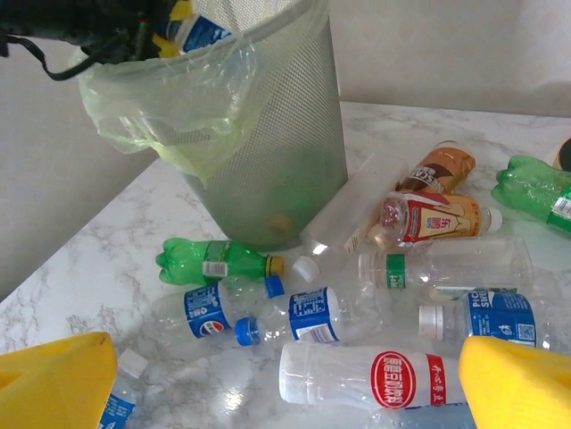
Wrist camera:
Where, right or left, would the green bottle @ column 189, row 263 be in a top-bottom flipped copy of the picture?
Left.
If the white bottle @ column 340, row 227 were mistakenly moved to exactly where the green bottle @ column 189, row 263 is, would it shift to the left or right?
Left.
